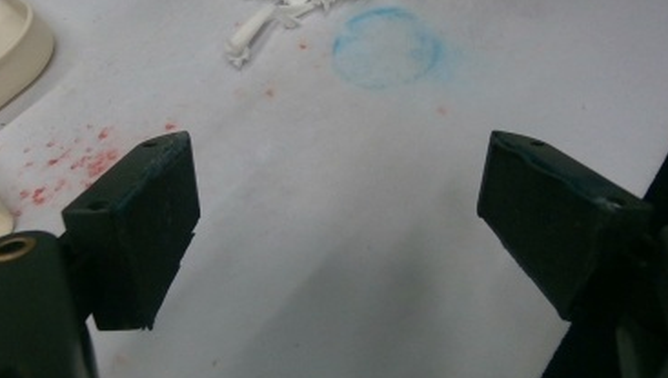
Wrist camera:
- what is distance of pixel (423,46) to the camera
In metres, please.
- about 0.167 metres
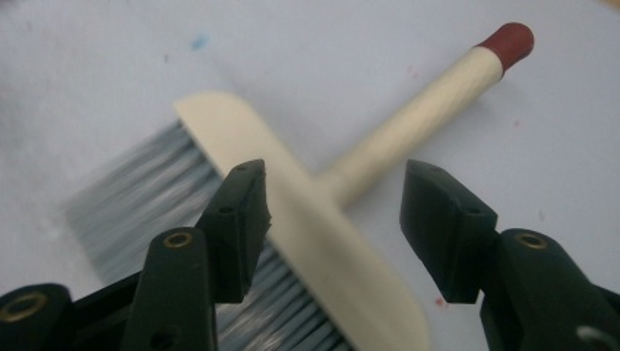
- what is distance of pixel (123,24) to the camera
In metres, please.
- about 0.197 metres
